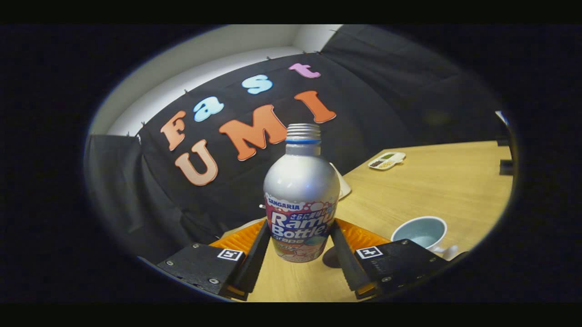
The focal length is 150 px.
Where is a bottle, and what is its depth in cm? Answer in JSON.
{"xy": [302, 180], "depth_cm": 10.1}
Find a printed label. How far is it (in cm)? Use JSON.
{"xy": [300, 220], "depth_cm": 10.7}
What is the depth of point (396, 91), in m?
0.717
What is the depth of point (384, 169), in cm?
50.4
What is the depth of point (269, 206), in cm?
11.5
